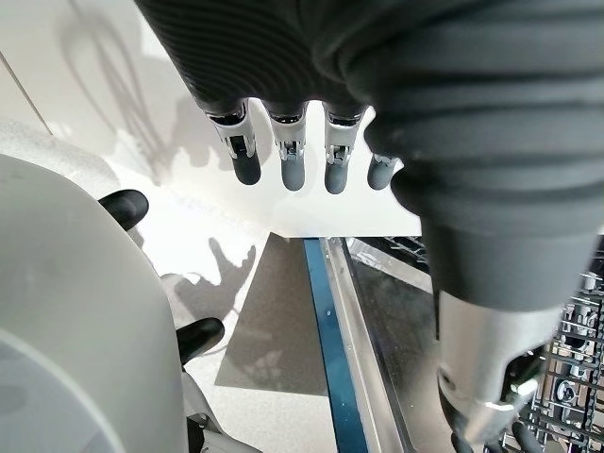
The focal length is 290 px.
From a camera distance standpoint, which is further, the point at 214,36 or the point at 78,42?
the point at 78,42

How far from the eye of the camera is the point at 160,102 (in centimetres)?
30.8

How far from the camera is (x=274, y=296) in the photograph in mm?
749

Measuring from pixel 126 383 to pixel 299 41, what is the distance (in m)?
0.118

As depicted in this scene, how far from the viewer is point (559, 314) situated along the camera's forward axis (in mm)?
66

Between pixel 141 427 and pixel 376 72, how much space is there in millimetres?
130

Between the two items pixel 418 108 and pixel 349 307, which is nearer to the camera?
pixel 418 108

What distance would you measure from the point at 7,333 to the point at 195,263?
0.597 metres

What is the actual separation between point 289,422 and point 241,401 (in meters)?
0.157

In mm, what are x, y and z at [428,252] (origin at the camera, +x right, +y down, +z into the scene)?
(29, 2, 70)

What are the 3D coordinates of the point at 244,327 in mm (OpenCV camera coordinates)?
(-156, 207, 724)

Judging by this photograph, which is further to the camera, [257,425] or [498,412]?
[257,425]

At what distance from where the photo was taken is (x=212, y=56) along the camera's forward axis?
74 millimetres

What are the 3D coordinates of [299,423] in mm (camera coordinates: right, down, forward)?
(-25, 509, 840)

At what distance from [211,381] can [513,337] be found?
2.469ft

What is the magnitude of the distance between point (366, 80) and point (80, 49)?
347 mm

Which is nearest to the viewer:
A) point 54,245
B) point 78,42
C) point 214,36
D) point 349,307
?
point 214,36

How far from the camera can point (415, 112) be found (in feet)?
0.166

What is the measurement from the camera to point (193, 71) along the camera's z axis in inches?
3.17

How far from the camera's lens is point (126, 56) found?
26.9cm

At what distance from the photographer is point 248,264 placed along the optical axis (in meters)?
0.707

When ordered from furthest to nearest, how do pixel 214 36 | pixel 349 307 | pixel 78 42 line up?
pixel 349 307, pixel 78 42, pixel 214 36

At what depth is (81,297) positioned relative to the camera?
0.333 ft
